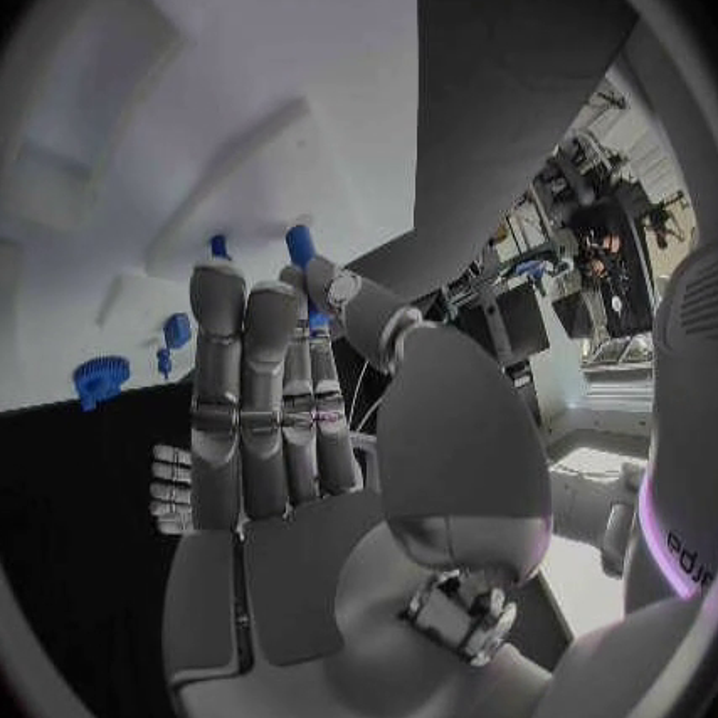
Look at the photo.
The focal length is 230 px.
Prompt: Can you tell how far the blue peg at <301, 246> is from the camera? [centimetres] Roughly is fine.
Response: About 13 centimetres.

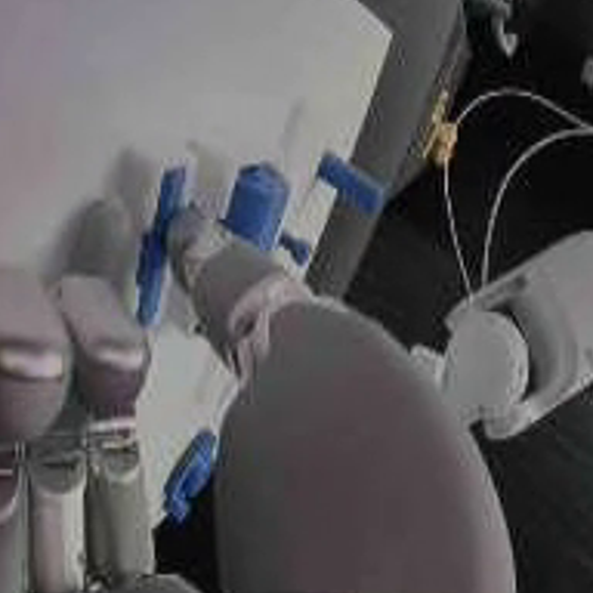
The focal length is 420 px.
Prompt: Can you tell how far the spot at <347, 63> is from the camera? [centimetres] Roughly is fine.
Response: About 25 centimetres.

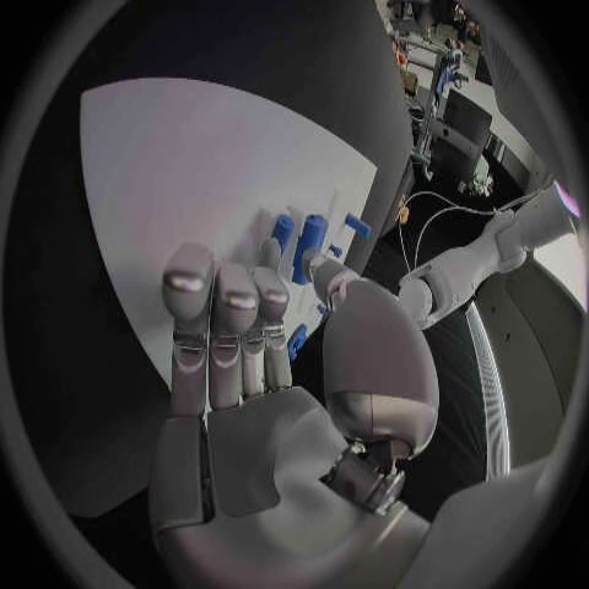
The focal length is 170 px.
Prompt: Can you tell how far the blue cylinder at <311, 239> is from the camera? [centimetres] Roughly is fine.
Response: About 15 centimetres.

